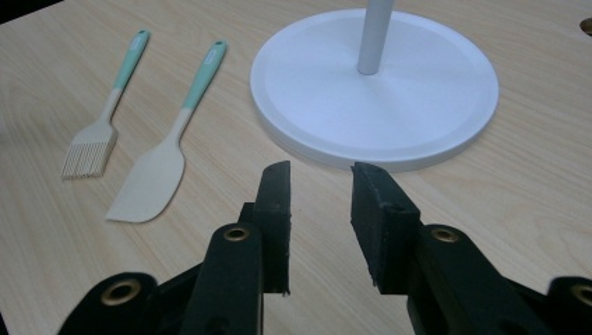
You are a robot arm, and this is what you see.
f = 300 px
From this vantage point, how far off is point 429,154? I'd say 20.8 centimetres.
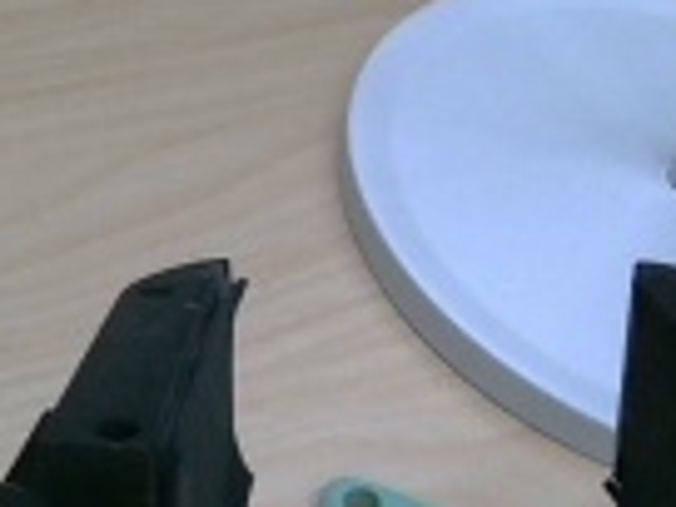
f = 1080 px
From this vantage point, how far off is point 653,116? I'd say 33.8 centimetres.
